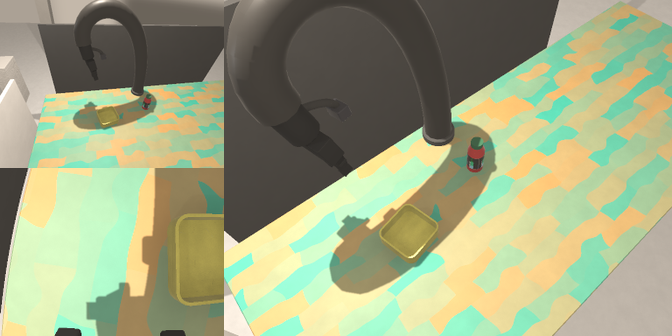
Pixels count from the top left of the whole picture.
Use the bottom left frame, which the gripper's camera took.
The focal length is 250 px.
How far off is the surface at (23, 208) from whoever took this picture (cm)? 29.5
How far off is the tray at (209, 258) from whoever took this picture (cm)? 30.8
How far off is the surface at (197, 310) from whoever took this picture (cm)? 31.1
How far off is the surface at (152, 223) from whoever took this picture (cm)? 30.6
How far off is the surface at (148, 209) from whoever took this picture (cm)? 30.5
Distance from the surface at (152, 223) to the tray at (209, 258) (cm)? 8.8
